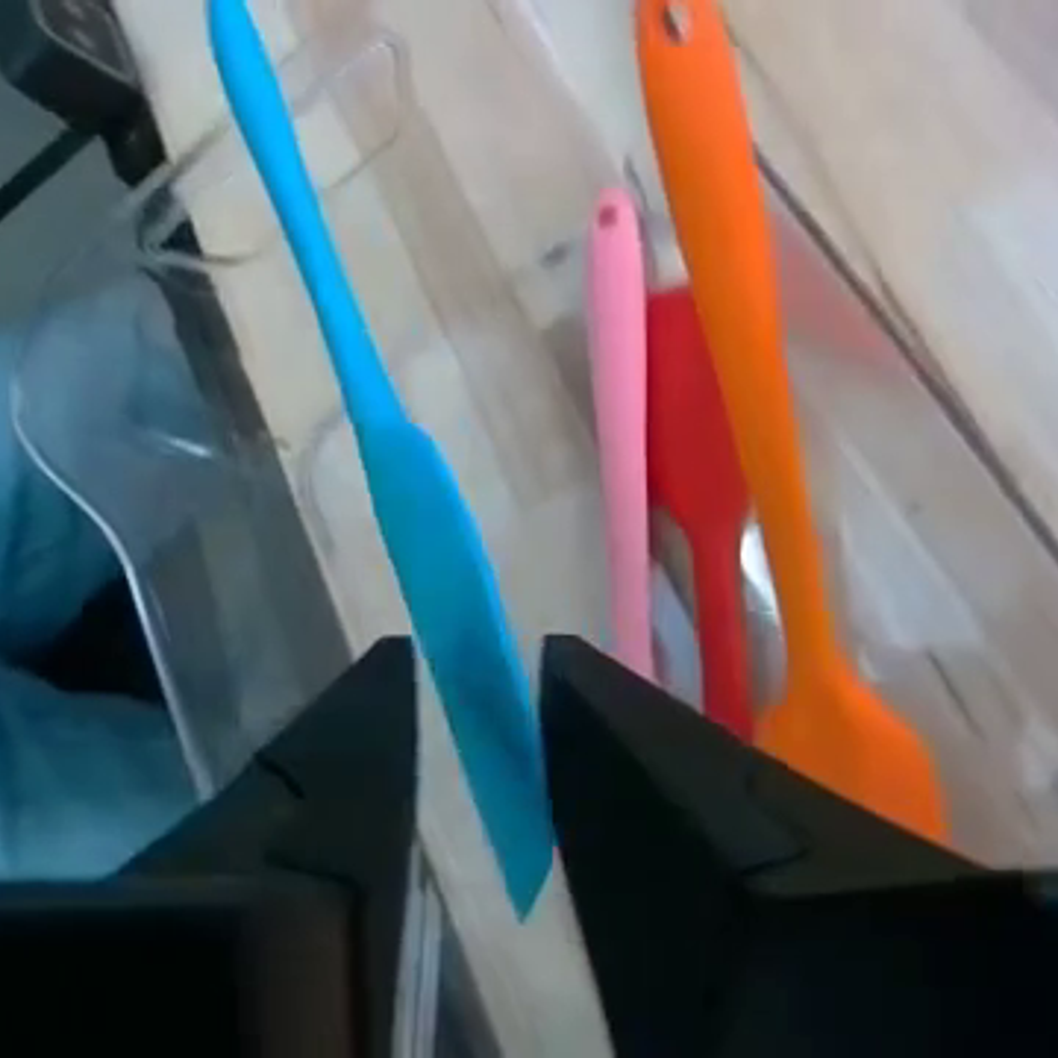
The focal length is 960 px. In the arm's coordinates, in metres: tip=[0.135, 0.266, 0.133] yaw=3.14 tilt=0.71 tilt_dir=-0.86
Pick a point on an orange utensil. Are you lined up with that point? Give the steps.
Orange utensil: at (833, 730)
Going straight down, the gripper lands at: (733, 682)
Offset right in the picture: about 0.023 m
Offset up in the picture: about -0.010 m
Picture right, in the arm's axes = (cos(yaw), sin(yaw)) = (cos(3.14), sin(3.14)) = (-1.000, 0.002)
Picture up, in the arm's axes = (-sin(yaw), cos(yaw)) = (-0.002, -1.000)
Move = offset right * picture right + offset up * picture up = 0.023 * (-1.000, 0.002) + (-0.010) * (-0.002, -1.000) = (-0.023, 0.010) m
New position = tip + move = (0.135, 0.266) + (-0.023, 0.010) = (0.112, 0.276) m
Length of the move = sqrt((-0.023)^2 + 0.010^2) = 0.025 m
Lined up (within 0.02 m)? 0.025 >= 0.02, so no
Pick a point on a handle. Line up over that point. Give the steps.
Handle: at (618, 254)
Going straight down, the gripper lands at: (733, 682)
Offset right in the picture: about -0.020 m
Offset up in the picture: about 0.108 m
Picture right, in the arm's axes = (cos(yaw), sin(yaw)) = (cos(3.14), sin(3.14)) = (-1.000, 0.002)
Picture up, in the arm's axes = (-sin(yaw), cos(yaw)) = (-0.002, -1.000)
Move = offset right * picture right + offset up * picture up = -0.020 * (-1.000, 0.002) + 0.108 * (-0.002, -1.000) = (0.020, -0.108) m
New position = tip + move = (0.135, 0.266) + (0.020, -0.108) = (0.155, 0.158) m
Length of the move = sqrt(0.020^2 + (-0.108)^2) = 0.110 m
Already lined up (within 0.02 m)? 0.110 >= 0.02, so no
